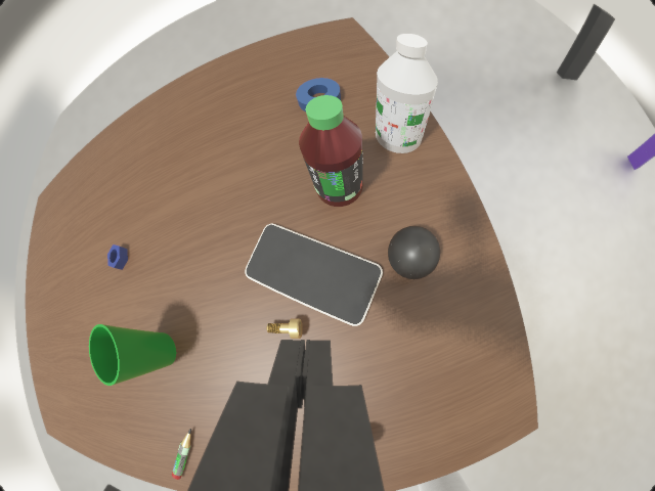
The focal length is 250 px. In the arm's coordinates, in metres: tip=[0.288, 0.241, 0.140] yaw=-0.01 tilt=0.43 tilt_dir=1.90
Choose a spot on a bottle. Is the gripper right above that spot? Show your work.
Bottle: at (333, 151)
Where the gripper would land: (332, 333)
Gap right in the picture ≈ 0.013 m
Gap up in the picture ≈ 0.158 m
Picture right, in the arm's axes = (cos(yaw), sin(yaw)) = (cos(-0.01), sin(-0.01)) = (1.000, -0.010)
Picture up, in the arm's axes = (-sin(yaw), cos(yaw)) = (0.010, 1.000)
Move = gap right · picture right + gap up · picture up = 0.013 · (1.000, -0.010) + 0.158 · (0.010, 1.000) = (0.015, 0.158) m
Target = tip + move = (0.288, 0.241) + (0.015, 0.158) = (0.303, 0.399) m
Distance to move = √(0.015² + 0.158²) = 0.159 m
Lined up (within 0.02 m)? 0.159 ≥ 0.02, so no
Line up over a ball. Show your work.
Ball: at (413, 252)
Where the gripper would land: (332, 333)
Gap right in the picture ≈ 0.084 m
Gap up in the picture ≈ 0.079 m
Picture right, in the arm's axes = (cos(yaw), sin(yaw)) = (cos(-0.01), sin(-0.01)) = (1.000, -0.010)
Picture up, in the arm's axes = (-sin(yaw), cos(yaw)) = (0.010, 1.000)
Move = gap right · picture right + gap up · picture up = 0.084 · (1.000, -0.010) + 0.079 · (0.010, 1.000) = (0.085, 0.078) m
Target = tip + move = (0.288, 0.241) + (0.085, 0.078) = (0.373, 0.319) m
Distance to move = √(0.085² + 0.078²) = 0.115 m
Lined up before the move (within 0.02 m)? 0.115 ≥ 0.02, so no
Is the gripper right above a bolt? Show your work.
Bolt: at (291, 328)
Where the gripper would land: (332, 333)
Gap right in the picture ≈ -0.042 m
Gap up in the picture ≈ 0.007 m
Picture right, in the arm's axes = (cos(yaw), sin(yaw)) = (cos(-0.01), sin(-0.01)) = (1.000, -0.010)
Picture up, in the arm's axes = (-sin(yaw), cos(yaw)) = (0.010, 1.000)
Move = gap right · picture right + gap up · picture up = -0.042 · (1.000, -0.010) + 0.007 · (0.010, 1.000) = (-0.042, 0.007) m
Target = tip + move = (0.288, 0.241) + (-0.042, 0.007) = (0.246, 0.248) m
Distance to move = √((-0.042)² + 0.007²) = 0.043 m
Lined up (within 0.02 m)? 0.043 ≥ 0.02, so no
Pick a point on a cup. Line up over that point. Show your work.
Cup: at (130, 353)
Where the gripper would land: (332, 333)
Gap right in the picture ≈ -0.214 m
Gap up in the picture ≈ -0.037 m
Picture right, in the arm's axes = (cos(yaw), sin(yaw)) = (cos(-0.01), sin(-0.01)) = (1.000, -0.010)
Picture up, in the arm's axes = (-sin(yaw), cos(yaw)) = (0.010, 1.000)
Move = gap right · picture right + gap up · picture up = -0.214 · (1.000, -0.010) + (-0.037) · (0.010, 1.000) = (-0.214, -0.035) m
Target = tip + move = (0.288, 0.241) + (-0.214, -0.035) = (0.074, 0.206) m
Distance to move = √((-0.214)² + (-0.035)²) = 0.217 m
Lined up before the move (within 0.02 m)? 0.217 ≥ 0.02, so no
